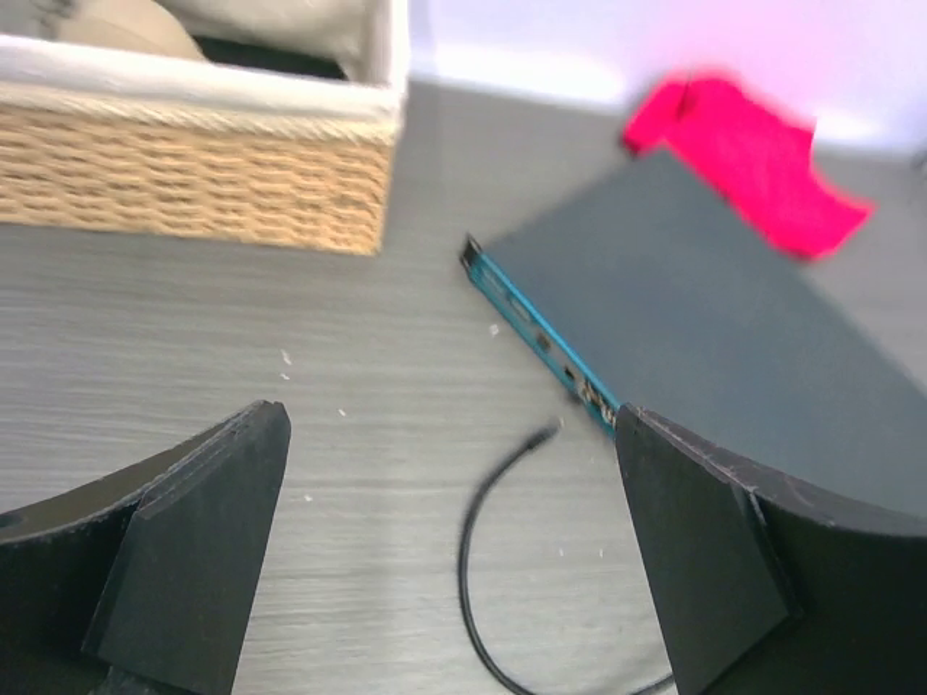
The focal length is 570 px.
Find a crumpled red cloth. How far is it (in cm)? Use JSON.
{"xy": [746, 159], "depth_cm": 66.8}
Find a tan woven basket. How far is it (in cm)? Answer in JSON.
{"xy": [203, 174], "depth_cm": 42.8}
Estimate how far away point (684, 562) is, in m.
0.11
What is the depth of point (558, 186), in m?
0.63
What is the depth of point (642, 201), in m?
0.58
